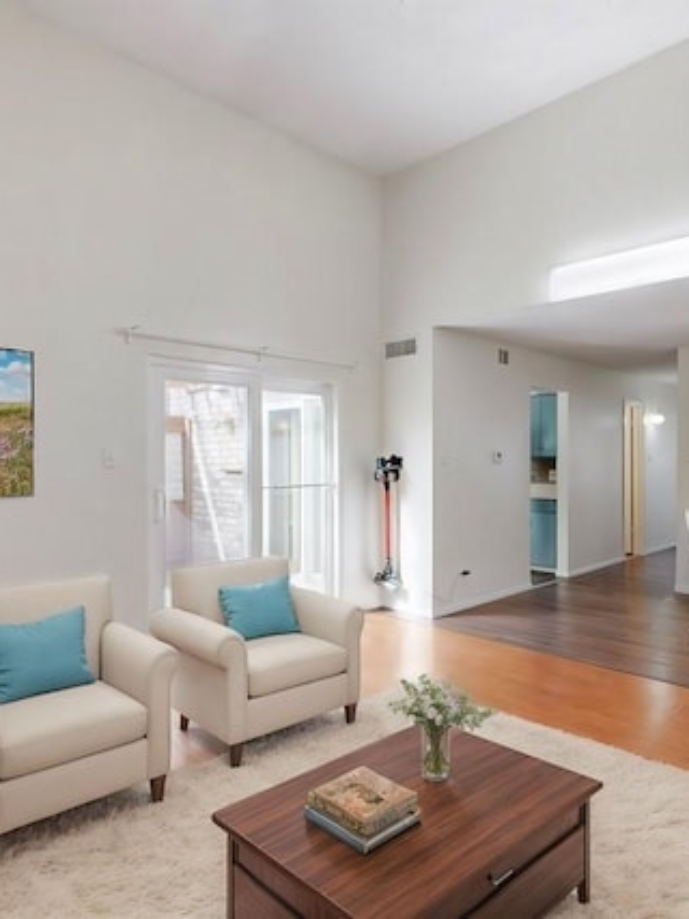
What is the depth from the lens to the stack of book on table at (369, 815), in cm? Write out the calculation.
Opposite edges: (318, 786), (405, 831)
Actual span parallel to the image plane ≈ 27.7 cm
Apparent span = √((405 − 318)² + (831 − 786)²) = 98 px
Focal length ≈ 650 px
Depth = focal length × actual span ÷ apparent span = 650 × 27.7 ÷ 98 = 183.7 cm
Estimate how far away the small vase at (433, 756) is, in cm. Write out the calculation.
Opposite edges: (435, 725), (435, 782)
Actual span parallel to the image plane ≈ 18.7 cm
Apparent span = 782 − 725 = 57 px
Depth = focal length × actual span ÷ apparent span = 650 × 18.7 ÷ 57 = 213.2 cm
